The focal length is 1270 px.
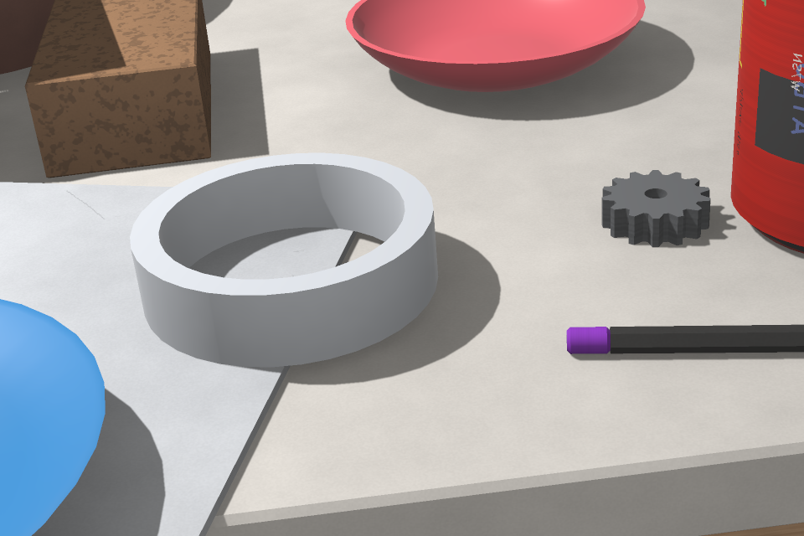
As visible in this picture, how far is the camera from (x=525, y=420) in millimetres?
336

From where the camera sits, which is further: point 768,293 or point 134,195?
point 134,195

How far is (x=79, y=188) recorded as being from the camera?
1.562 feet

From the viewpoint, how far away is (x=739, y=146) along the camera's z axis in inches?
15.98

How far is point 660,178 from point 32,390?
218mm

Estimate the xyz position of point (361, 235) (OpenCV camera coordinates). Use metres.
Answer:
(-0.014, -0.011, 0.433)

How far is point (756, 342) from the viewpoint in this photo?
0.35m

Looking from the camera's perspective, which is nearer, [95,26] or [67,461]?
[67,461]

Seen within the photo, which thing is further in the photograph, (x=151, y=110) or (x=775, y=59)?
(x=151, y=110)

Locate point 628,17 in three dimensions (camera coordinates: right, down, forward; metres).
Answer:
(0.098, -0.108, 0.546)

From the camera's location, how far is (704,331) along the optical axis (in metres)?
0.35

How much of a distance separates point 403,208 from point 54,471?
0.14 m

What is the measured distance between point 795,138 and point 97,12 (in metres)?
0.31

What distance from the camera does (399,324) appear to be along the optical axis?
37.3cm

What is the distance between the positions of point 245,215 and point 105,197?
7.0 centimetres

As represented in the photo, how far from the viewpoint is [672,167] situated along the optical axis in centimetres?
46.1

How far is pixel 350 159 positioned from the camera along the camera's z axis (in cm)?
42.3
